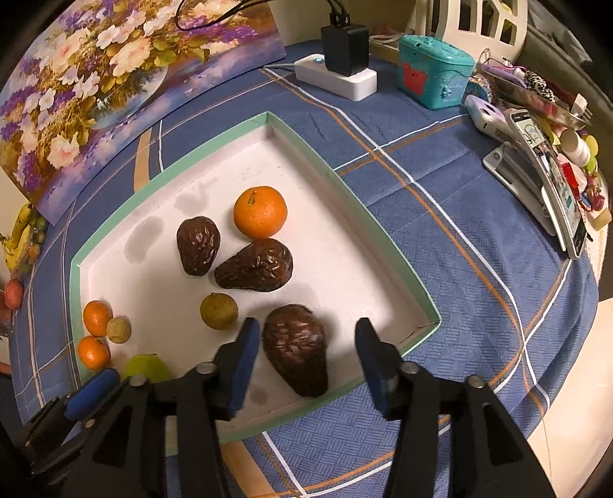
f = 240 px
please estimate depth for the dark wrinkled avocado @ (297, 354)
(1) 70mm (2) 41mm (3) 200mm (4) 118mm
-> (4) 118mm
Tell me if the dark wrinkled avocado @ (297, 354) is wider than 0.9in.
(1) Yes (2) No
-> (1) Yes
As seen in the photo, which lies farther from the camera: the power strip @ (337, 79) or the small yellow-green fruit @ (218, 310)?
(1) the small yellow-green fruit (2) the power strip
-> (2) the power strip
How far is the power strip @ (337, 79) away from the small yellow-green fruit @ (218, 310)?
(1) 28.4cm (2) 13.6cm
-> (1) 28.4cm
